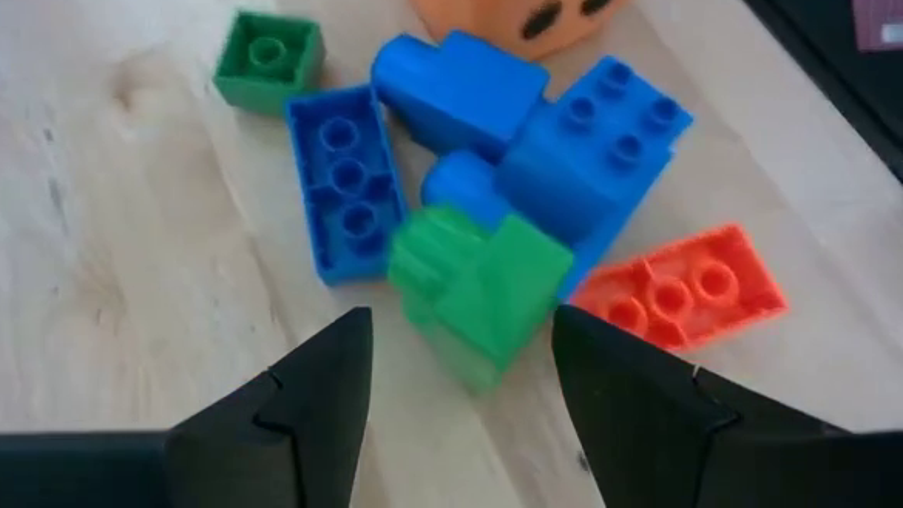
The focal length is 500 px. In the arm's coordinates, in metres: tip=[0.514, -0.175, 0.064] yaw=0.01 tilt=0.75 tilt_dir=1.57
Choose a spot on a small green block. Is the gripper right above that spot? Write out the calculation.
Small green block: at (267, 57)
Going straight down, the gripper lands at: (459, 322)
Error right in the image ≈ -0.064 m
Error up in the image ≈ 0.109 m
Image right, in the arm's axes = (cos(yaw), sin(yaw)) = (cos(0.01), sin(0.01)) = (1.000, 0.010)
Image up, in the arm's axes = (-sin(yaw), cos(yaw)) = (-0.010, 1.000)
Move = error right × image right + error up × image up = -0.064 × (1.000, 0.010) + 0.109 × (-0.010, 1.000) = (-0.065, 0.108) m
Goal = tip + move = (0.514, -0.175) + (-0.065, 0.108) = (0.449, -0.067) m
Length of the move = √((-0.065)² + 0.108²) = 0.126 m
Lined up (within 0.02 m)? 0.126 ≥ 0.02, so no
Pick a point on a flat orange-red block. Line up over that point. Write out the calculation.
Flat orange-red block: at (681, 286)
Going straight down, the gripper lands at: (459, 322)
Error right in the image ≈ 0.071 m
Error up in the image ≈ 0.019 m
Image right, in the arm's axes = (cos(yaw), sin(yaw)) = (cos(0.01), sin(0.01)) = (1.000, 0.010)
Image up, in the arm's axes = (-sin(yaw), cos(yaw)) = (-0.010, 1.000)
Move = error right × image right + error up × image up = 0.071 × (1.000, 0.010) + 0.019 × (-0.010, 1.000) = (0.071, 0.020) m
Goal = tip + move = (0.514, -0.175) + (0.071, 0.020) = (0.585, -0.155) m
Length of the move = √(0.071² + 0.020²) = 0.074 m
Already lined up (within 0.02 m)? 0.074 ≥ 0.02, so no
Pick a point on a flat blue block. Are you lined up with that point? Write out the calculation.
Flat blue block: at (340, 184)
Going straight down, the gripper lands at: (459, 322)
Error right in the image ≈ -0.034 m
Error up in the image ≈ 0.057 m
Image right, in the arm's axes = (cos(yaw), sin(yaw)) = (cos(0.01), sin(0.01)) = (1.000, 0.010)
Image up, in the arm's axes = (-sin(yaw), cos(yaw)) = (-0.010, 1.000)
Move = error right × image right + error up × image up = -0.034 × (1.000, 0.010) + 0.057 × (-0.010, 1.000) = (-0.035, 0.057) m
Goal = tip + move = (0.514, -0.175) + (-0.035, 0.057) = (0.479, -0.118) m
Length of the move = √((-0.035)² + 0.057²) = 0.067 m
Lined up (within 0.02 m)? 0.067 ≥ 0.02, so no
